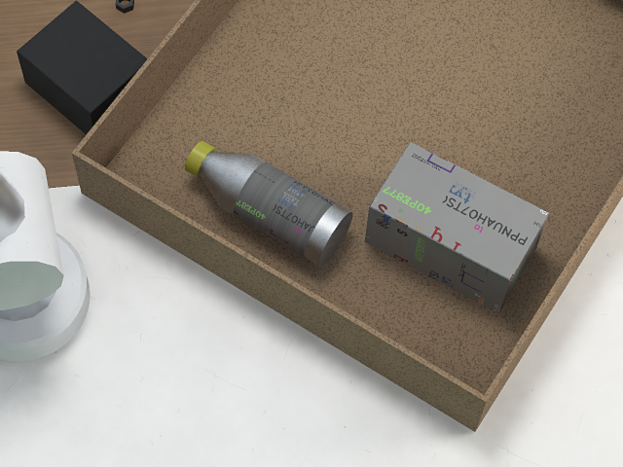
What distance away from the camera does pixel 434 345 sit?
4.364 feet

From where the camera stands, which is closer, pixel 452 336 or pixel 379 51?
pixel 452 336

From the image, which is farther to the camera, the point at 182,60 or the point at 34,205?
the point at 182,60

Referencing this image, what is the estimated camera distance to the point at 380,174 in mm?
1398

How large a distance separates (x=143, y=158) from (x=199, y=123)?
0.06 metres

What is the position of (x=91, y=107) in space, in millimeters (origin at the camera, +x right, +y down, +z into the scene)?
(-190, -108, 1360)

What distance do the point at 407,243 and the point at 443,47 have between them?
22.6 cm

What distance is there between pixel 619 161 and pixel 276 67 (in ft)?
1.05

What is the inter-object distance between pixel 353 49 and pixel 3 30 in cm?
32.3

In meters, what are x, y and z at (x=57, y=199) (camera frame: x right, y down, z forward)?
(-0.222, -0.029, 1.384)

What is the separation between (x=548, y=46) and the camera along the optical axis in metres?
1.46

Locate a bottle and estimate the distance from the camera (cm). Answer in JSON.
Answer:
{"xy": [272, 201], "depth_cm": 132.7}

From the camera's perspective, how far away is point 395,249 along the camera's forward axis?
1348 millimetres

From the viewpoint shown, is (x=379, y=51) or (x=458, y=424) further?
(x=379, y=51)

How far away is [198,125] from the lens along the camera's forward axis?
1415 millimetres

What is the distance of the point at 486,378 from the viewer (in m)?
1.32

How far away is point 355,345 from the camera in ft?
4.26

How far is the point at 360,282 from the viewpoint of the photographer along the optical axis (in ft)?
4.44
